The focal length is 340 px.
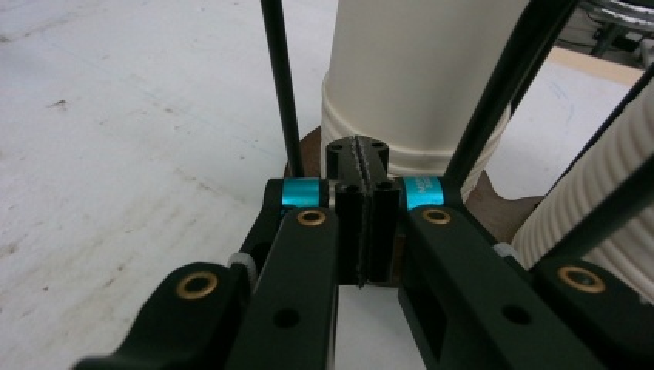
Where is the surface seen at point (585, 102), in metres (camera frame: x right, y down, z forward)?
(0.183, -0.058, 0.235)

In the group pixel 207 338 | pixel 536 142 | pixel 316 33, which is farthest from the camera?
pixel 316 33

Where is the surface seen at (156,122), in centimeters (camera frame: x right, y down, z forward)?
(-10.9, -4.0, 21.5)

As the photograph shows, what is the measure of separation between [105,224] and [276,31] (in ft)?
0.428

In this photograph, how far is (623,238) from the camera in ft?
0.273

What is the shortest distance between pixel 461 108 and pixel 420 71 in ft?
0.062

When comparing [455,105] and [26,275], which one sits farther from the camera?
[26,275]

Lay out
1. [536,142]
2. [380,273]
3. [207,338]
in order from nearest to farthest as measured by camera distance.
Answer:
[207,338]
[380,273]
[536,142]

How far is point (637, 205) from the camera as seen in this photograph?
66mm

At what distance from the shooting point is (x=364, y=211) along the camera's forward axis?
0.080 m

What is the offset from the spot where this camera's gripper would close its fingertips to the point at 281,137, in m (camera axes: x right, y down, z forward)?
(-0.037, -0.035, 0.095)

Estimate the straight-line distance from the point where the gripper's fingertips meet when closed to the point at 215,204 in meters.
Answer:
0.092

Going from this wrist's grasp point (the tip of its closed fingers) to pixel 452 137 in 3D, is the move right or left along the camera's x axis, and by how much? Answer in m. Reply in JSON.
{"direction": "right", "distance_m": 0.034}

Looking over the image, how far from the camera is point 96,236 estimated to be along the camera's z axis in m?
0.162

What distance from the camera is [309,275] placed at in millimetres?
55

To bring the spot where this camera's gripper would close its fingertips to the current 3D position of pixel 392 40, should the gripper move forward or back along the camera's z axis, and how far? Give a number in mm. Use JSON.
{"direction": "back", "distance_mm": 17}

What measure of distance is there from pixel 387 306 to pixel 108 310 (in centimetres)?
11.8

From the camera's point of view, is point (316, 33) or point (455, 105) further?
point (316, 33)

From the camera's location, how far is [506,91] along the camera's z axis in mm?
78

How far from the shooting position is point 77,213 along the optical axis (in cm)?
17.0

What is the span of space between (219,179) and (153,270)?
0.188 feet

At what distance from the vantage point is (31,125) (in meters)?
0.211

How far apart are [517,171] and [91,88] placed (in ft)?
0.941

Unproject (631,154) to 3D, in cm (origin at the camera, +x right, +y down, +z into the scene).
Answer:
(7.8, -0.8, 8.5)

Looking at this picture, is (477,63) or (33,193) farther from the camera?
(33,193)

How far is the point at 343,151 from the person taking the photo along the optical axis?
0.091 m

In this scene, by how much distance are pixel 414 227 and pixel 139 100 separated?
227 mm
